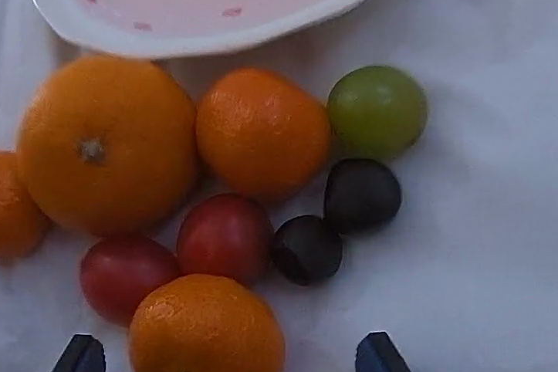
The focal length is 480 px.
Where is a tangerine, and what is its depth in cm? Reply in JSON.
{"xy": [105, 133], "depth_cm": 13.5}
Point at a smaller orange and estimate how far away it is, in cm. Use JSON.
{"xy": [204, 339], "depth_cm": 11.8}
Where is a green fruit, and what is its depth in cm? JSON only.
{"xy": [375, 106], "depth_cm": 13.6}
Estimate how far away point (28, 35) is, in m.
0.203
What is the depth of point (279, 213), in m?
0.152
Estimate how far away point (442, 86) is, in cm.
14.5
